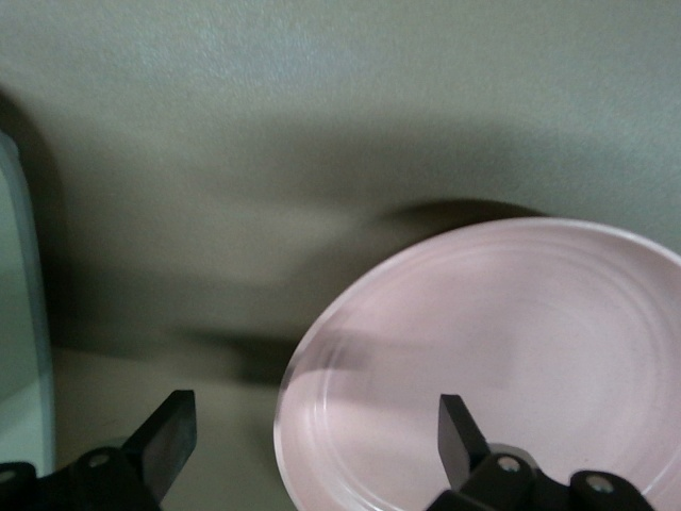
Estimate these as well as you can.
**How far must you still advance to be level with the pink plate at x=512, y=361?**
~2.5 cm

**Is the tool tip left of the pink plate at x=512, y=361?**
Yep

